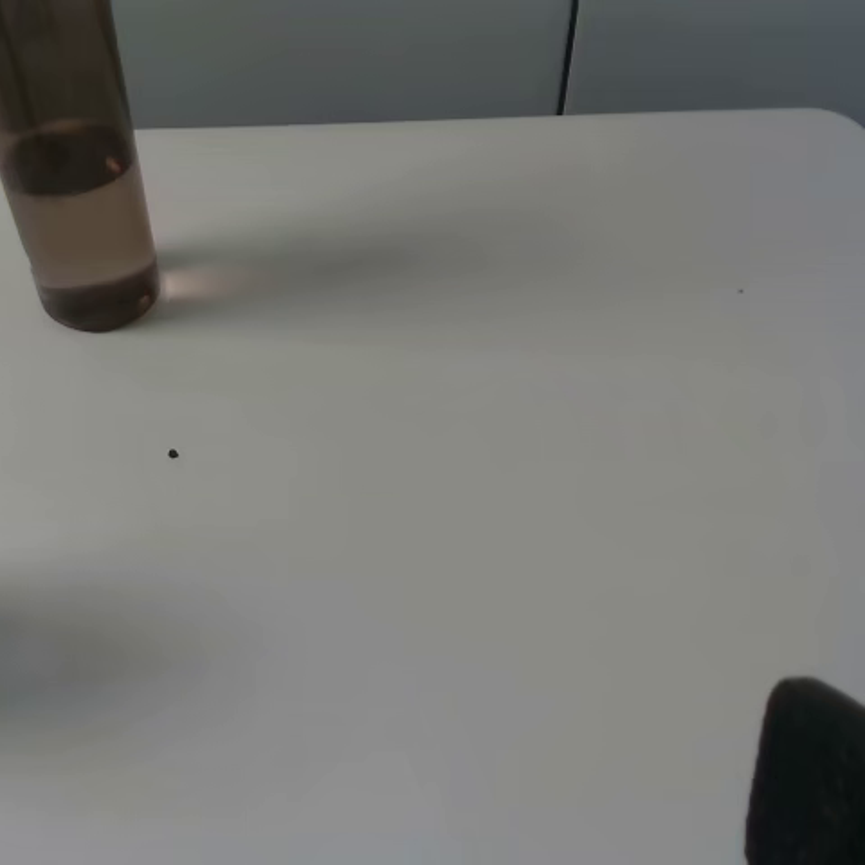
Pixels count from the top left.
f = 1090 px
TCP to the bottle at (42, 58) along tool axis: 14.9 in
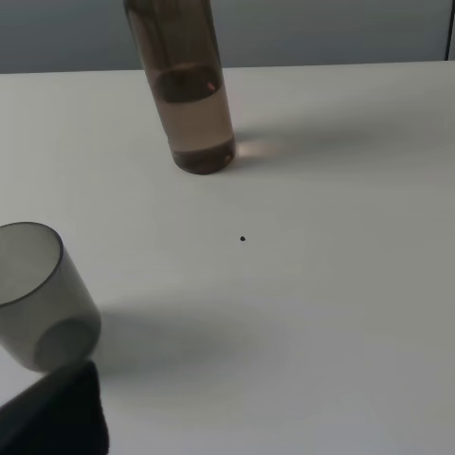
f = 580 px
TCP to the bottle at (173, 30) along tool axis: 14.9 in
